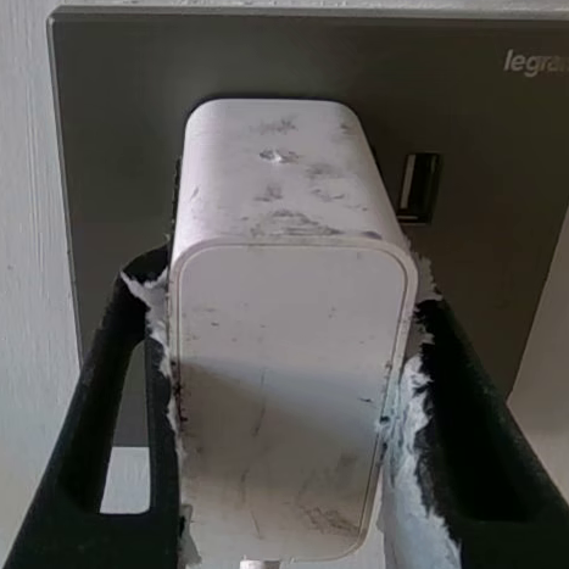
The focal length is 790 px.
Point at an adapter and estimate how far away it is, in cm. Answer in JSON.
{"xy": [290, 400], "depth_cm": 10.6}
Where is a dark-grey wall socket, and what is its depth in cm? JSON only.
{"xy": [518, 143], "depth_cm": 13.5}
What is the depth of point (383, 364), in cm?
10.2
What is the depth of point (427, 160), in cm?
13.6
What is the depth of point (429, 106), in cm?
13.1
